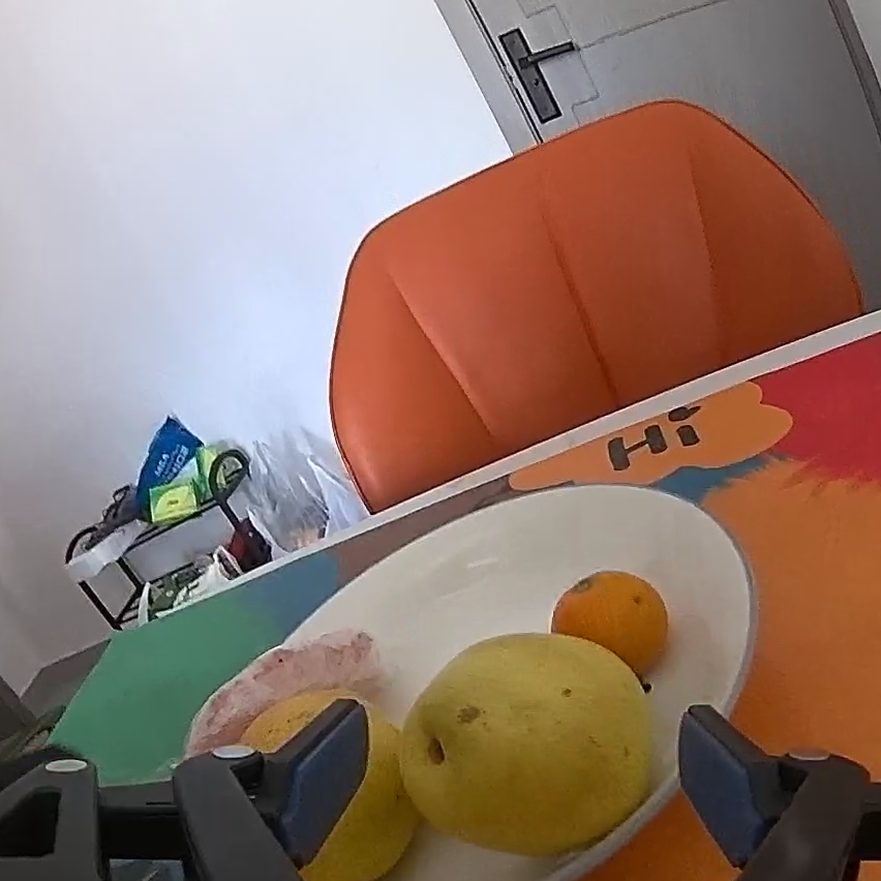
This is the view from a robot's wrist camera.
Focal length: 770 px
When you look at this picture and think about how far things are from the camera, which would you say is nearer, the yellow-green pear or the white plate?
[A] the white plate [B] the yellow-green pear
Answer: B
Could you tell me whether the yellow-green pear would fit into a gap 3.8cm wide?
[A] No [B] Yes
Answer: A
The white plate at column 695, row 534 from the yellow-green pear at column 529, row 746, distance?
[A] 32.4cm [B] 18.8cm [C] 10.9cm
Answer: C
